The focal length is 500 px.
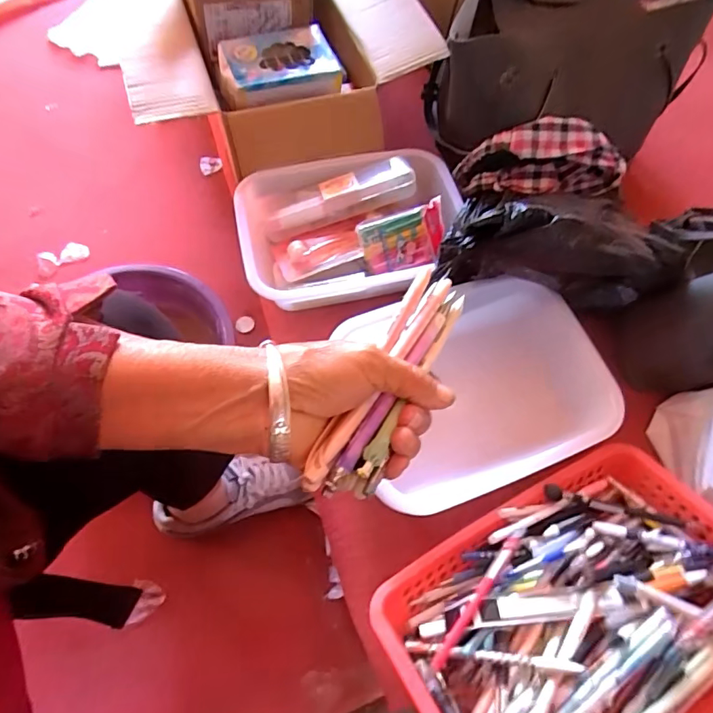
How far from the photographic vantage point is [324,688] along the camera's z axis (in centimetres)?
61.1

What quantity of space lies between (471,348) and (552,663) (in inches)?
13.46

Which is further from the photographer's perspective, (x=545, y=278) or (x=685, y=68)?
(x=685, y=68)

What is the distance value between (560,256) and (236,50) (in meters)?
0.537

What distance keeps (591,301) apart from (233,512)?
0.495 metres

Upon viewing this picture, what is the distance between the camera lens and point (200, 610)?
65.3cm

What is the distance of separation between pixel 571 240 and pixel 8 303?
1.583 feet

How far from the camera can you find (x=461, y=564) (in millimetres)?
490

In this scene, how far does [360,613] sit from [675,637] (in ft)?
0.921

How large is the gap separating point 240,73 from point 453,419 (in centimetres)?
54.5

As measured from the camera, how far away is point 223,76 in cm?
68.4

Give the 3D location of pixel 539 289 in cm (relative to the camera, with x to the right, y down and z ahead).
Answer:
(21.9, -8.1, 59.3)

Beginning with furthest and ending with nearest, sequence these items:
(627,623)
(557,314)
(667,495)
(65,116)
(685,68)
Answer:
(65,116) > (685,68) > (557,314) > (667,495) > (627,623)

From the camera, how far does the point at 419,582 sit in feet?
1.544

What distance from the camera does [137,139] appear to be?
1.073 metres

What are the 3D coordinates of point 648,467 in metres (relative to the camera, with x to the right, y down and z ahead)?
(0.303, 0.116, 0.515)

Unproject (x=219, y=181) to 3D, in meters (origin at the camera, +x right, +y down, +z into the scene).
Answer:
(-0.281, -0.357, 1.017)

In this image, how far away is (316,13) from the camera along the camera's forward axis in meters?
0.753

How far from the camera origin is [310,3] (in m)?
0.782

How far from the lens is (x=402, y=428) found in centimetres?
25.7

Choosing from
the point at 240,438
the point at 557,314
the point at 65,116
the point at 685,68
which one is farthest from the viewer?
the point at 65,116

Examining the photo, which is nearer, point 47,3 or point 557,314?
point 557,314

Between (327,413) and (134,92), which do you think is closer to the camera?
(327,413)
